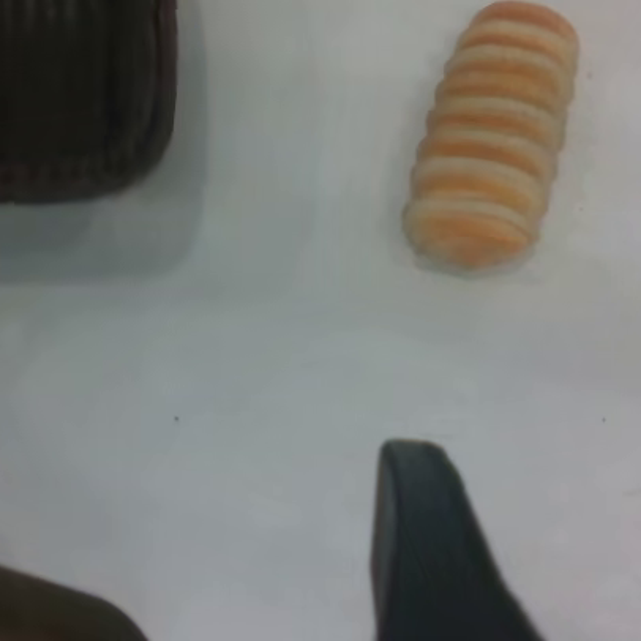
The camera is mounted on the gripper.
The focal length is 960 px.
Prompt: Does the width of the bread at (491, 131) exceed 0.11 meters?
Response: No.

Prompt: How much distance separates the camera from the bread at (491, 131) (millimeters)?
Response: About 455 millimeters.

